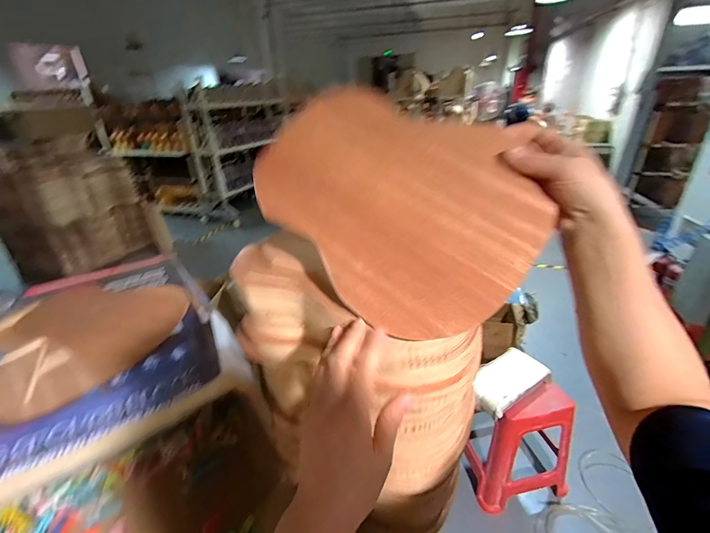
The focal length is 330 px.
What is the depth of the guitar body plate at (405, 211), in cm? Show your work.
Endpoints: (312, 98), (509, 297)
True size ≈ 30.5 cm
Size in the image = sqrt((509 - 312)^2 + (297 - 98)^2) = 280 px
Depth = focal length * true size / size in the image = 330 * 30.5 / 280 = 35.9 cm
